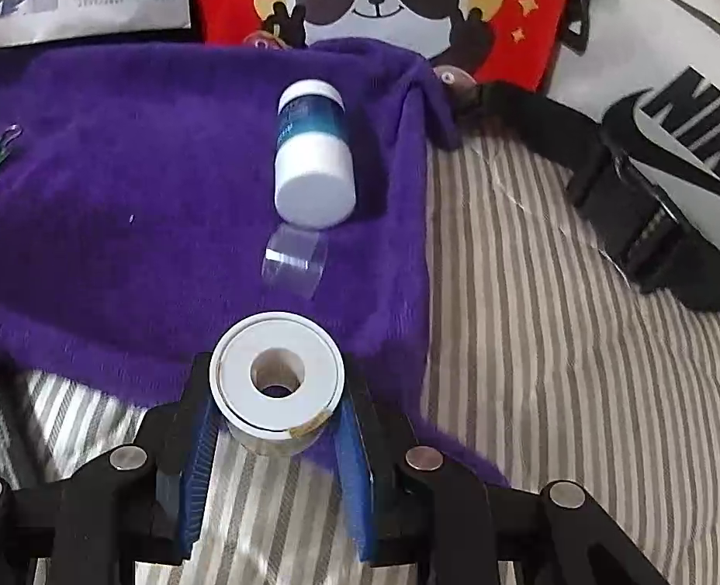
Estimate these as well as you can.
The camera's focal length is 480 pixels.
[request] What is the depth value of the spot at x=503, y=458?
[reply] 17.2 centimetres.
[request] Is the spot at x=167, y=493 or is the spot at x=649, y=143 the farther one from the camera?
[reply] The spot at x=649, y=143.
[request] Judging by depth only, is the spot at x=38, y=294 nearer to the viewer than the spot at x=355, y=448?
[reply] No.
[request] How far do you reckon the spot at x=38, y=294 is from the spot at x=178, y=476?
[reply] 16.5 centimetres.
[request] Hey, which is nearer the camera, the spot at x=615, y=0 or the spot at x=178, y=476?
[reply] The spot at x=178, y=476.
